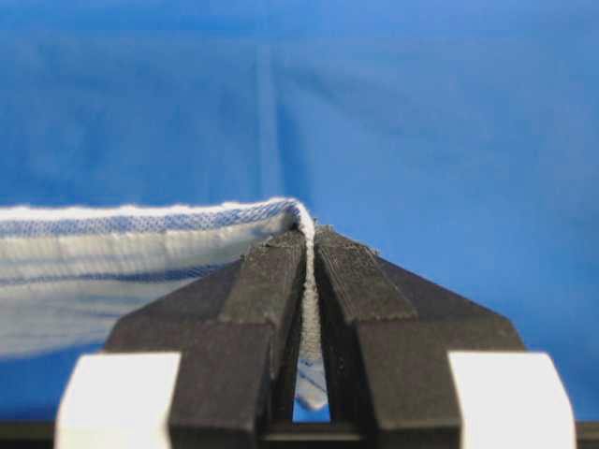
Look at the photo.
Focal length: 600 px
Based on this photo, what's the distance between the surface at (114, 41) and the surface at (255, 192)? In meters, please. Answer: That's roughly 0.138 m.
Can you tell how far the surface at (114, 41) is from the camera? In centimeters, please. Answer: 38.0 cm or so.
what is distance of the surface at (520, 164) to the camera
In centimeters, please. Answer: Approximately 37.1 cm.
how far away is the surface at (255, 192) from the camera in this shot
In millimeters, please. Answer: The surface at (255, 192) sits about 347 mm away.
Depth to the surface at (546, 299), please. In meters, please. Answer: I'd say 0.336 m.
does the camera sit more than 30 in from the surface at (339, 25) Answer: nope
